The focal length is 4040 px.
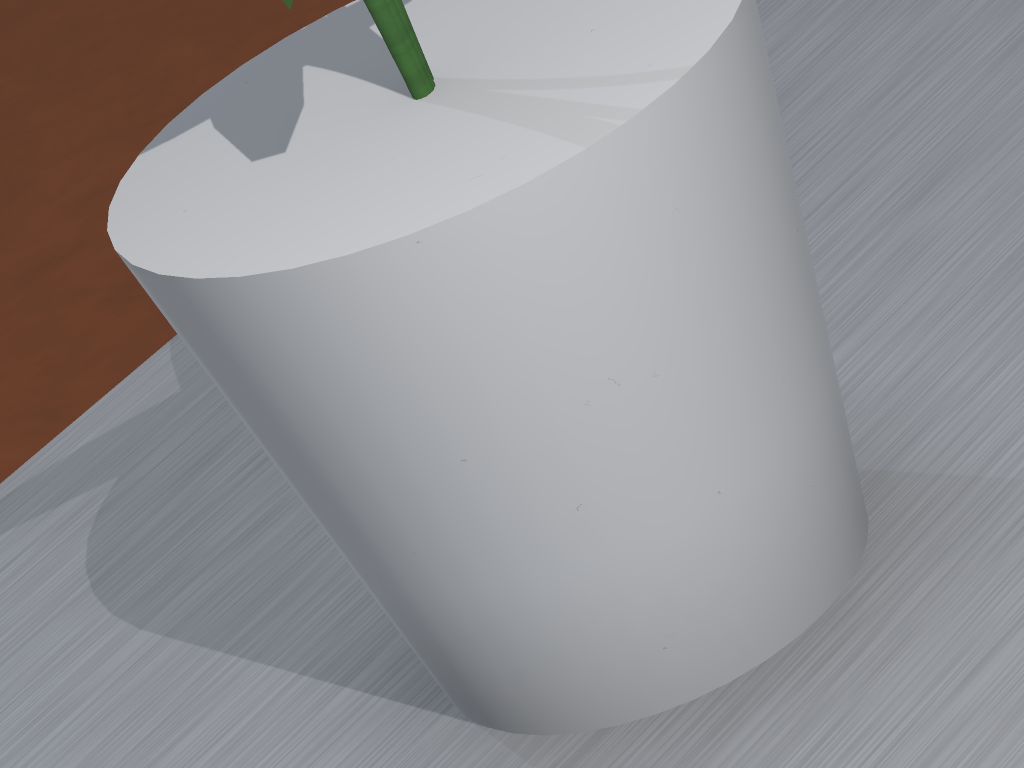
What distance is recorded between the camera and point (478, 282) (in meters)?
0.726

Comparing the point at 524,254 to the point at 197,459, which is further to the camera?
the point at 197,459

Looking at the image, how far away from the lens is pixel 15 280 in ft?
11.616

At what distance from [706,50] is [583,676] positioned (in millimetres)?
127

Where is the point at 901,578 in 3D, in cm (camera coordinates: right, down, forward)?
(7.7, 3.8, 79.4)

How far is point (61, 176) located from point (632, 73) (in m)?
3.018

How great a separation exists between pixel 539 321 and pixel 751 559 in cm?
7.5

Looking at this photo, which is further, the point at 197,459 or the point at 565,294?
the point at 197,459

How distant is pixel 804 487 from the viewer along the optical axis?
783mm

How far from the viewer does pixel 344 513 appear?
77.6 cm

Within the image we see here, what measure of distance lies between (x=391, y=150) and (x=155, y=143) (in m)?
0.074

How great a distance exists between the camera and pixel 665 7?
765mm

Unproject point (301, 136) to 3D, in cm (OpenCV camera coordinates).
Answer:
(-4.1, -4.8, 78.3)

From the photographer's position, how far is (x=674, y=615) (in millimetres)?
774

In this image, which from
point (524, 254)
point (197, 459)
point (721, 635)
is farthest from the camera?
point (197, 459)

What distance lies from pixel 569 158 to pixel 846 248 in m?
0.224

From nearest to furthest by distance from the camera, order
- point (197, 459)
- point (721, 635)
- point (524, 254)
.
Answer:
point (524, 254), point (721, 635), point (197, 459)

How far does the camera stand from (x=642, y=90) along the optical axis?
0.734 meters

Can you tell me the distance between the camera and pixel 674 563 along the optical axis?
768mm

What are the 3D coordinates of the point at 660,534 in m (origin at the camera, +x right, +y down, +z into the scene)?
(0.028, 0.028, 0.764)

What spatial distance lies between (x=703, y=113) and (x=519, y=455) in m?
0.072

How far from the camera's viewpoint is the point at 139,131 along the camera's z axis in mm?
3747

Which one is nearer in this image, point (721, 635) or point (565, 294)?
point (565, 294)
